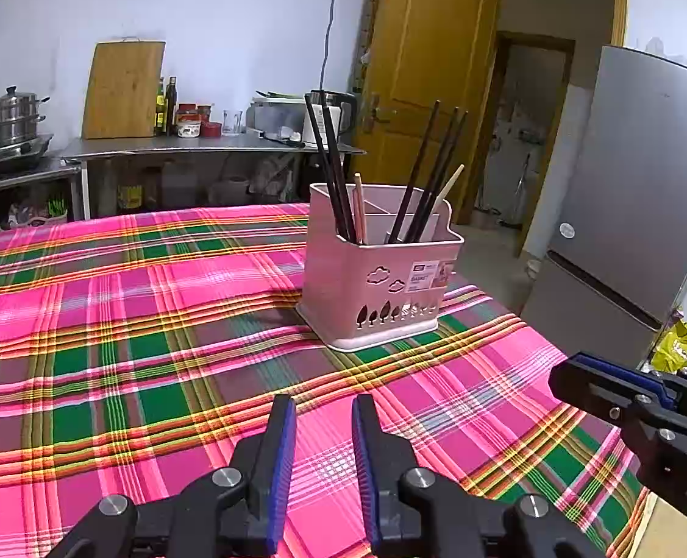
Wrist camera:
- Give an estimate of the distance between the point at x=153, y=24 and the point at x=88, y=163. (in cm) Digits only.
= 75
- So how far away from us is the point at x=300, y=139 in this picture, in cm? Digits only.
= 149
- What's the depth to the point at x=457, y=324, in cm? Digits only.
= 44
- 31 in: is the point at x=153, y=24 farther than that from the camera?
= yes
